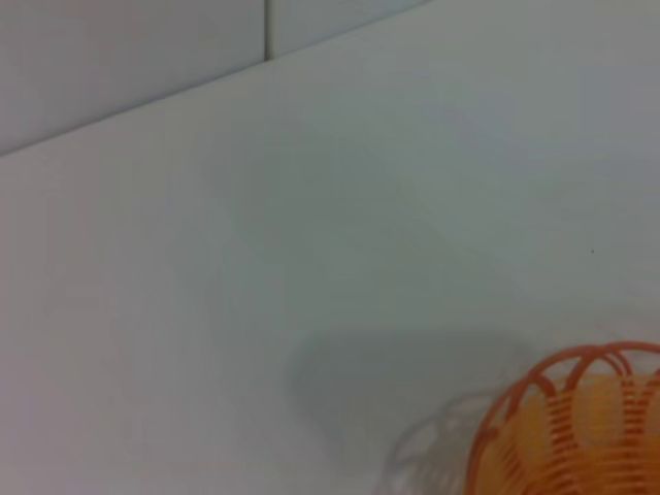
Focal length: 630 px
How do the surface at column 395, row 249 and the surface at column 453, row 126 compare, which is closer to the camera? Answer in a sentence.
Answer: The surface at column 395, row 249 and the surface at column 453, row 126 differ in depth, and the closer of them is the surface at column 395, row 249.
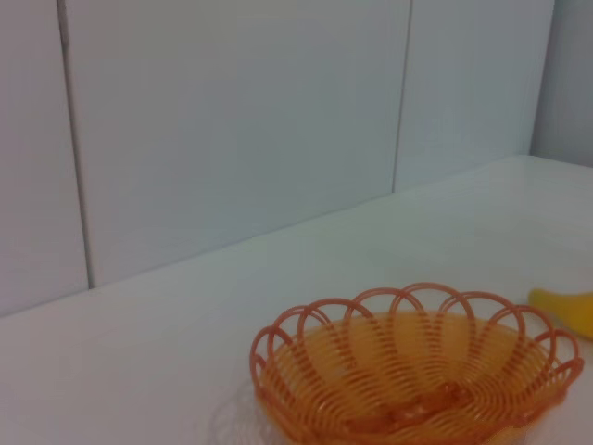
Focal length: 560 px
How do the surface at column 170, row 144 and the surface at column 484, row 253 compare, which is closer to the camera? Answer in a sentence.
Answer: The surface at column 170, row 144 and the surface at column 484, row 253 differ in depth, and the closer of them is the surface at column 170, row 144.
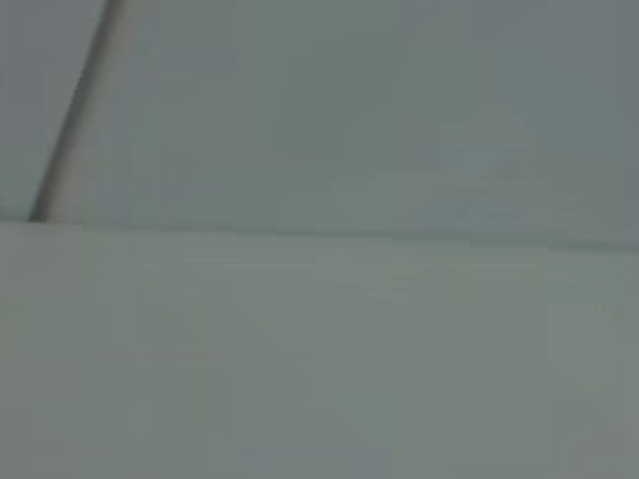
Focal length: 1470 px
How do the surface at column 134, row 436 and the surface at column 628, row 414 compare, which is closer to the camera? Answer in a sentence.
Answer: The surface at column 134, row 436 and the surface at column 628, row 414 differ in depth, and the closer of them is the surface at column 134, row 436.
